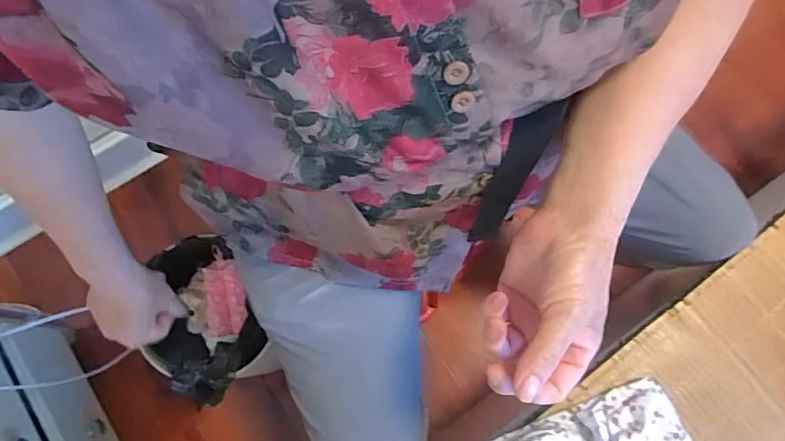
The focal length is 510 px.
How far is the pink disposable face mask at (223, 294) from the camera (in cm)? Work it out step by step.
Opposite edges: (225, 258), (224, 341)
Real size ~ 12.8 cm
Apparent size = sqrt((225 - 224)**2 + (341 - 258)**2) = 83 px
Distance from the camera = focal length * real size / apparent size = 510 * 12.8 / 83 = 78.7 cm
